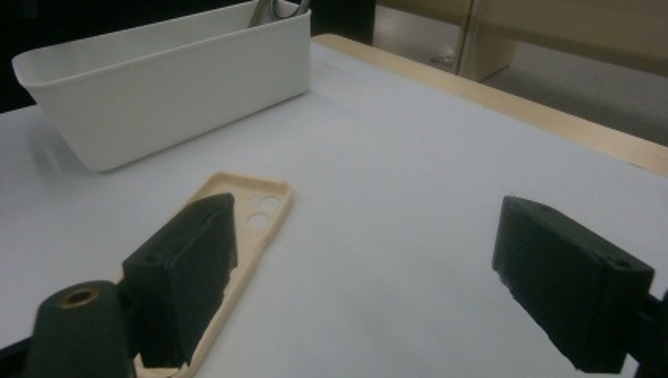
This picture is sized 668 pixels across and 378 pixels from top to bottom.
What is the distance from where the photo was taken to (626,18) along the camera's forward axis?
1217mm

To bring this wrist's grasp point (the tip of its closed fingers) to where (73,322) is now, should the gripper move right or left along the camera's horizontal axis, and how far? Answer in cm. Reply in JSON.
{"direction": "left", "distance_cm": 4.9}

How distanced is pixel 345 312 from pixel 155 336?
163 mm

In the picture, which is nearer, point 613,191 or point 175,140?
point 613,191

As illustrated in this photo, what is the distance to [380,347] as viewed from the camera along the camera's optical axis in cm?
19.8

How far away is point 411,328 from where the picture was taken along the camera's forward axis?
206mm

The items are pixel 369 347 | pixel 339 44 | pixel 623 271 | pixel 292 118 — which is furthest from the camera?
pixel 339 44

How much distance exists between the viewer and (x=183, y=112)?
1.104 feet

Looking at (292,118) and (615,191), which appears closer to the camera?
(615,191)

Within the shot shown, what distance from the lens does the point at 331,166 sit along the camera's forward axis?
0.33m

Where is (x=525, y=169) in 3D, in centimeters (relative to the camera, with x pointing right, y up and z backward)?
(17.6, 1.8, -31.3)

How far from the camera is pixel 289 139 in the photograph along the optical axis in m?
0.36

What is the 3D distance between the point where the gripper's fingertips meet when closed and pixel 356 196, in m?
0.18

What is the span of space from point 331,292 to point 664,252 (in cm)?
23.4

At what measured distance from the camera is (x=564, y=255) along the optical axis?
2.92 inches

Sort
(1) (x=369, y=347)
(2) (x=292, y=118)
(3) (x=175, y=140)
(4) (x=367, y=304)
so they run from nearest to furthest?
(1) (x=369, y=347), (4) (x=367, y=304), (3) (x=175, y=140), (2) (x=292, y=118)

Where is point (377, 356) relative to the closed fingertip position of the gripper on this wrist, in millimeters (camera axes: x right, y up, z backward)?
(16, -89, -82)

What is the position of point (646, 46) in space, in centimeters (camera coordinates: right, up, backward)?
(111.7, 50.8, -121.7)

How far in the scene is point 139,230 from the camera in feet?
0.89

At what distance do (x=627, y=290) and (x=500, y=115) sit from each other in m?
0.36

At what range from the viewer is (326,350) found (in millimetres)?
198

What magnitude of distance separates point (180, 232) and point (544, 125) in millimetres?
443

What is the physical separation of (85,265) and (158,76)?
169mm

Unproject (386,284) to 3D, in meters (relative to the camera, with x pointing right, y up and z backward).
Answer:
(0.036, -0.064, -0.229)

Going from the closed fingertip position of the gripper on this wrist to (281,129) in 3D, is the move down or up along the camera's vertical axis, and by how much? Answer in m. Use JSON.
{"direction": "up", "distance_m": 0.070}

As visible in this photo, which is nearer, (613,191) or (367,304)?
(367,304)

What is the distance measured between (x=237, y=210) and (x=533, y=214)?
23.9 cm
